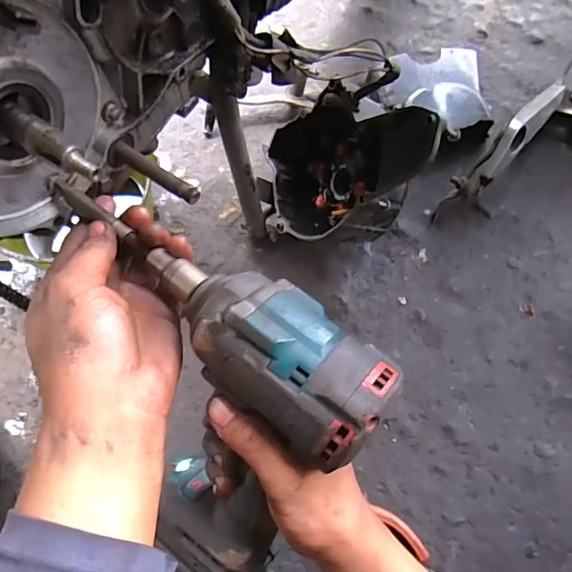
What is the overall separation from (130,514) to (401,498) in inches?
13.20

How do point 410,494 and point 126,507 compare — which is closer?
point 126,507

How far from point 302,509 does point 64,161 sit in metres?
0.22

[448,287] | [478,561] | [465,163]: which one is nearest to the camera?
[478,561]

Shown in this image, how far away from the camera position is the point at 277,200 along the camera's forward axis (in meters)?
0.52

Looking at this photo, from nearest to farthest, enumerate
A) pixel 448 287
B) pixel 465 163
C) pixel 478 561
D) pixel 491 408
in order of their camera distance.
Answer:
pixel 478 561
pixel 491 408
pixel 448 287
pixel 465 163

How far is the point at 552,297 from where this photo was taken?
0.53 metres

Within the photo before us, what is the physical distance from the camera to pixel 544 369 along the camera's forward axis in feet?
1.63

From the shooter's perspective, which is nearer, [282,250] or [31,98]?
[31,98]

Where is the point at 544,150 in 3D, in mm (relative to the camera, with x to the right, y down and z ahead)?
(334, -172, 604)

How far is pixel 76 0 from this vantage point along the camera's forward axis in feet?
0.79

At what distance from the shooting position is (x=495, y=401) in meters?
0.49

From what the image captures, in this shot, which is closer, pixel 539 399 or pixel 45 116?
pixel 45 116

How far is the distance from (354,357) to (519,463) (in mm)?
357

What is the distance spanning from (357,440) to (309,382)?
0.113 ft

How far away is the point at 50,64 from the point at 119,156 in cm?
7.1

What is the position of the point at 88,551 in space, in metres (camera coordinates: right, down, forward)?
(-0.083, 0.113, 0.185)

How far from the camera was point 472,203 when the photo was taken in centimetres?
58.7

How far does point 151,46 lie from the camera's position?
315mm

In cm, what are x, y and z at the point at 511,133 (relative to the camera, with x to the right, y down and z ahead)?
(23.9, -15.9, 49.5)

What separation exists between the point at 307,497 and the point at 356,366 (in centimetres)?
8.1

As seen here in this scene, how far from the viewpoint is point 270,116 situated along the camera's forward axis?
0.63m

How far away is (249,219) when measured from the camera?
530 millimetres
